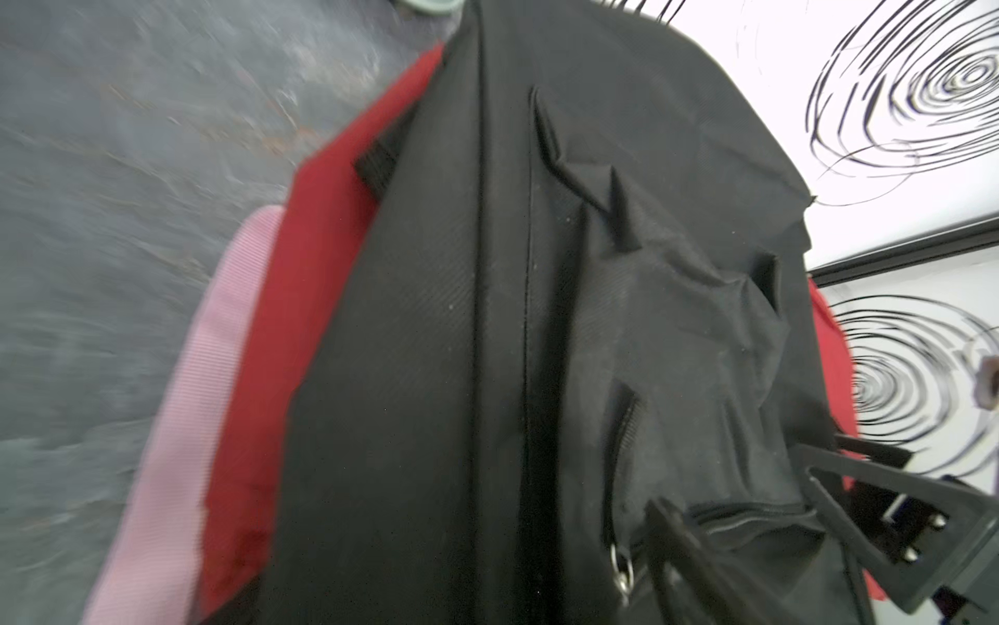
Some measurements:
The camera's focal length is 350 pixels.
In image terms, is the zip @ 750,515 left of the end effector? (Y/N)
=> N
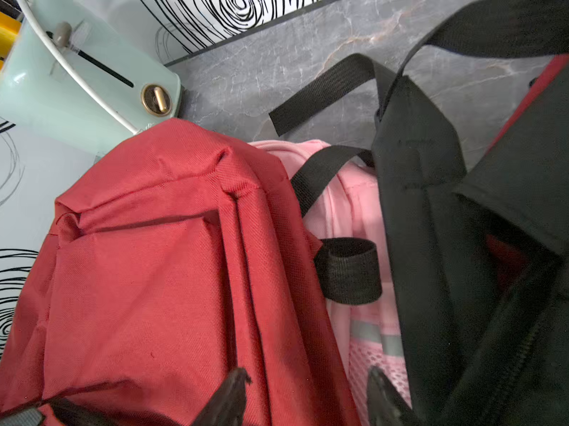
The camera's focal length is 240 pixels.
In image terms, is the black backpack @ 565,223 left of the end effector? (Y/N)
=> N
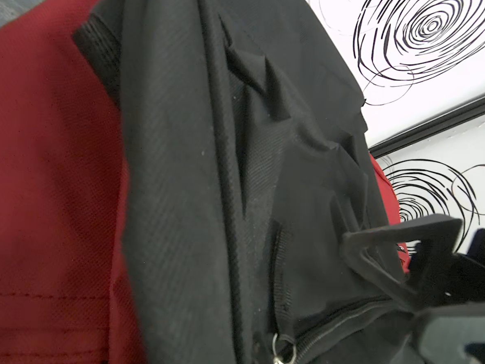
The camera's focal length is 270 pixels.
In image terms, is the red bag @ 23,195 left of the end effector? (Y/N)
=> Y
